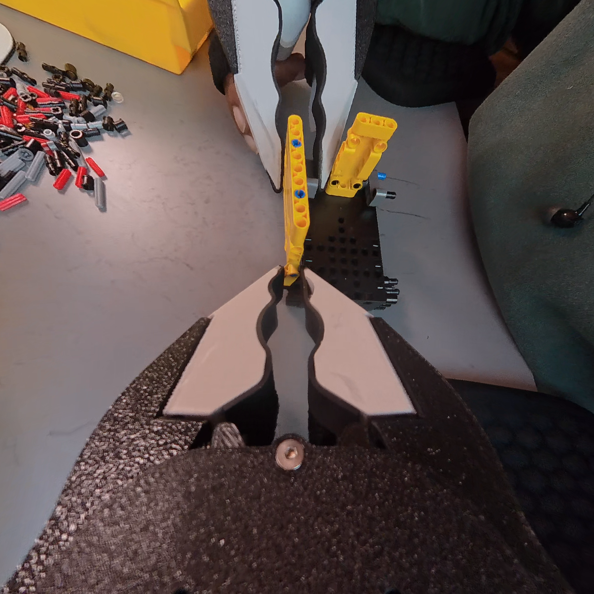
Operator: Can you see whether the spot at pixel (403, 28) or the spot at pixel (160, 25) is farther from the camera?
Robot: spot at pixel (403, 28)
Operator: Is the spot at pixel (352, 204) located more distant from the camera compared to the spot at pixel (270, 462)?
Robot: Yes.
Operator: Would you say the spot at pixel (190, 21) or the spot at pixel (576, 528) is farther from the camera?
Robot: spot at pixel (190, 21)
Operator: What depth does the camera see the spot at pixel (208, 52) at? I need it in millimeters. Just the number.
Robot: 164
